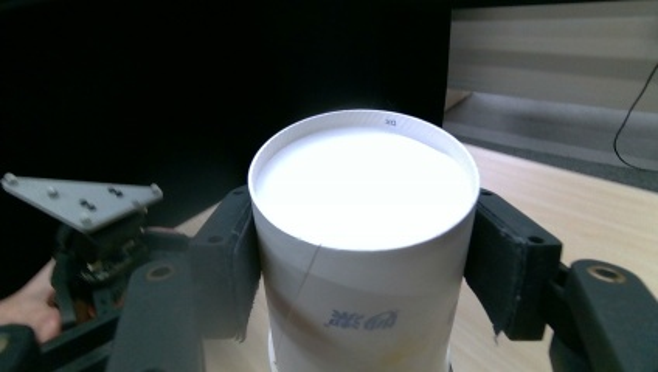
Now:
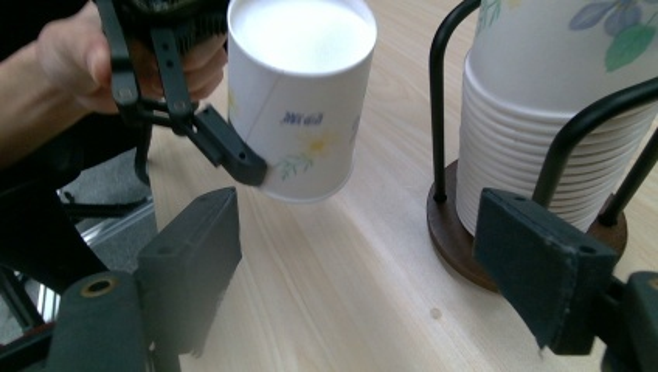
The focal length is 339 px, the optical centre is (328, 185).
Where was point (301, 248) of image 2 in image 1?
out of view
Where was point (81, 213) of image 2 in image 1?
out of view
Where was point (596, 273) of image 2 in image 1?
on the gripper
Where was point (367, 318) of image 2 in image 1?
out of view
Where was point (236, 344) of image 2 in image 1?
out of view
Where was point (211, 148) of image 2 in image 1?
moved
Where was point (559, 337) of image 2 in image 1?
on the gripper
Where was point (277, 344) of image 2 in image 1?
out of view
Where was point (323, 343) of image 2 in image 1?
out of view
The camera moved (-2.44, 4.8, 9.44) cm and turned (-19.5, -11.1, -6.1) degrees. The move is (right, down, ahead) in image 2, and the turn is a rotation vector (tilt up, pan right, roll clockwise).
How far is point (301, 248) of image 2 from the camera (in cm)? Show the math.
Same point in image 1: out of view, so can't triangulate
Estimated depth ≈ 24.1 cm
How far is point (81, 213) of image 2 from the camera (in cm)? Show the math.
Same point in image 1: out of view, so can't triangulate
Estimated depth ≈ 121.5 cm
